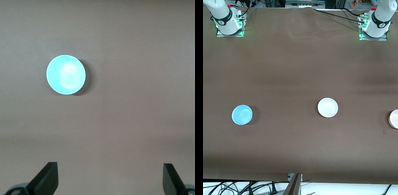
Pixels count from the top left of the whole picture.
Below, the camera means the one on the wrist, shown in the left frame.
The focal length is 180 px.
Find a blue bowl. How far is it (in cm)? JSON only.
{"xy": [66, 74], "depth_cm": 58.1}
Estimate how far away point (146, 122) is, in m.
0.603
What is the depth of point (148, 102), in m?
0.595
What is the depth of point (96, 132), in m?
0.609
